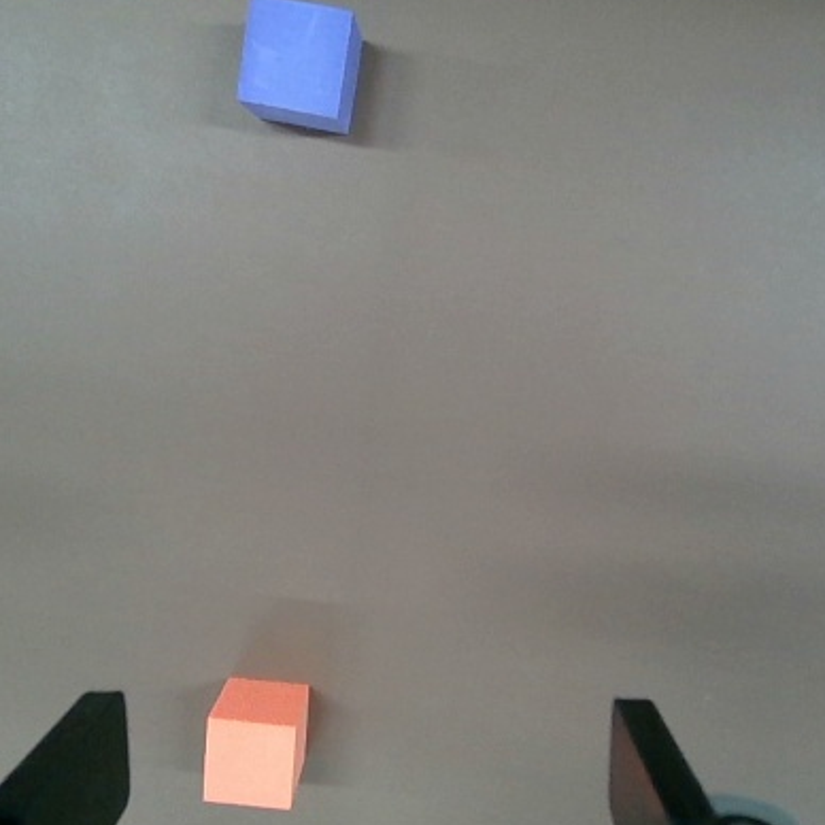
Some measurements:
<question>Which is it in the photo: is the blue block near (300, 54) up or down from the orange block near (258, 719)?</question>
<answer>up</answer>
<question>Is the width of the blue block near (300, 54) over 1 inch?</question>
<answer>yep</answer>
<question>Is it left or right that the orange block near (258, 719) needs to move in order to be horizontally centred in the image?</question>
<answer>right</answer>
<question>Check this for me: is the orange block near (258, 719) narrower than 4 inches?</question>
<answer>yep</answer>
